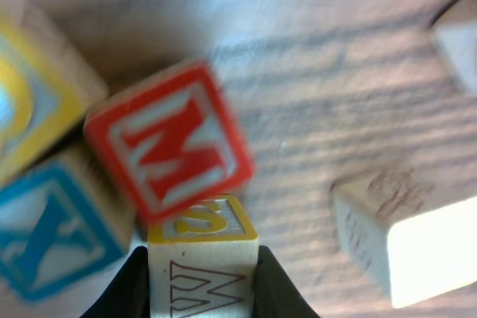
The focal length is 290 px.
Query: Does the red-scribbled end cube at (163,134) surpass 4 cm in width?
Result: No.
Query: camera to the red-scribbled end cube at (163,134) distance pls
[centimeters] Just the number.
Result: 6.4
